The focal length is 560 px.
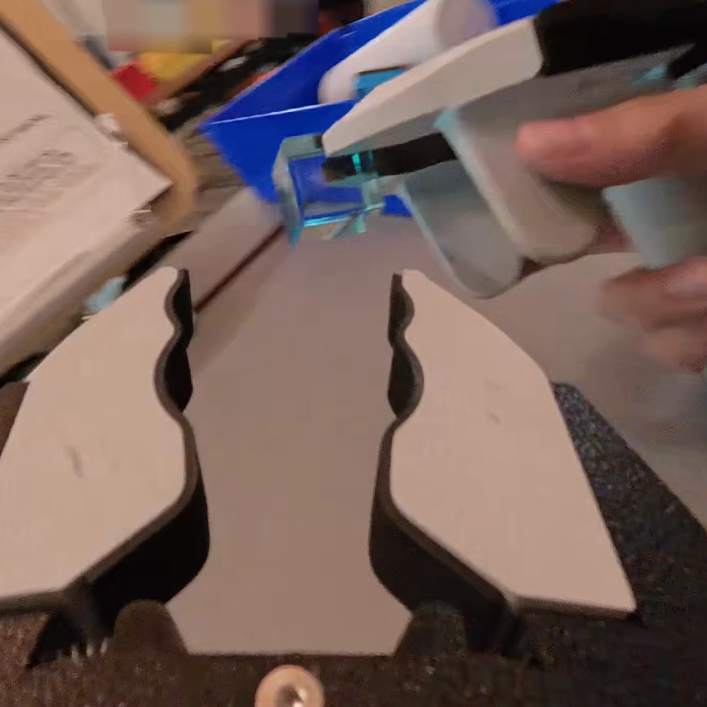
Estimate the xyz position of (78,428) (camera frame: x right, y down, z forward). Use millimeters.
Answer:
(-41, 11, 79)

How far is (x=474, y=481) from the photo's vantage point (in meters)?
0.078

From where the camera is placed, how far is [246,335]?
0.401 metres

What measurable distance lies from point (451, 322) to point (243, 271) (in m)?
0.408

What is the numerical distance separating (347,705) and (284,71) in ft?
2.148

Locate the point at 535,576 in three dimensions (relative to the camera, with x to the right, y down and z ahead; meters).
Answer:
(0.020, 0.025, 0.068)

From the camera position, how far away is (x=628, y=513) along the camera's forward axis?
76 mm

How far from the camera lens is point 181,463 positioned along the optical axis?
7.5 centimetres

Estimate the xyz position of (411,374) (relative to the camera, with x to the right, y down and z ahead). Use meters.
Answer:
(0.009, 0.003, 0.098)

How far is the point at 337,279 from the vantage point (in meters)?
0.405

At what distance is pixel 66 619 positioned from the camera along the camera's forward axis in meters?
0.060

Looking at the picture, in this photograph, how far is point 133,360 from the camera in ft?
0.302

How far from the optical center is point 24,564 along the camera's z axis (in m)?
0.062

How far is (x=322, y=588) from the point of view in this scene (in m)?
0.227
